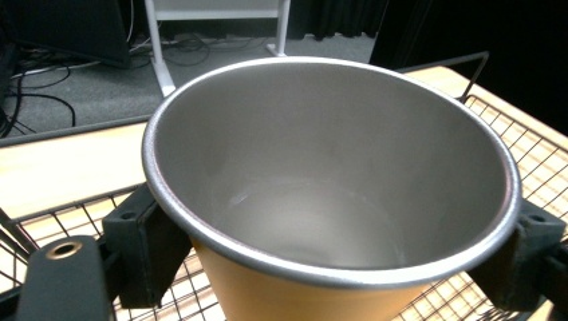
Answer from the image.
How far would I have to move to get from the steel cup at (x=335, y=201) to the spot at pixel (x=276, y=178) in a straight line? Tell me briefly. Somewhere around 27 millimeters.
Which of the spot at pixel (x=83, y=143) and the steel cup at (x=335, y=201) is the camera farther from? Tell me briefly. I think the spot at pixel (x=83, y=143).
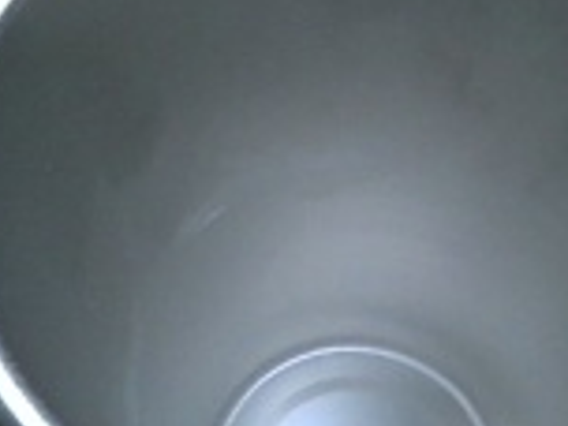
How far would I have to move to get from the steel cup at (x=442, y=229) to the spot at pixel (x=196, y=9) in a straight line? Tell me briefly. Somewhere around 54 millimeters.
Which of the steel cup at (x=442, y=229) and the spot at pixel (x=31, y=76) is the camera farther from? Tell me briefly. I think the steel cup at (x=442, y=229).
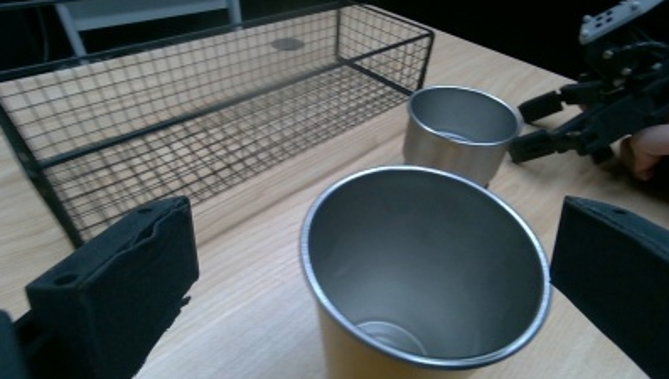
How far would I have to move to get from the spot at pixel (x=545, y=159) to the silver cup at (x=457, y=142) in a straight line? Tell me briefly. Somewhere around 187 millimeters.
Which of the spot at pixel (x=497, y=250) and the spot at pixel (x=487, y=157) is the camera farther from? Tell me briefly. I think the spot at pixel (x=487, y=157).
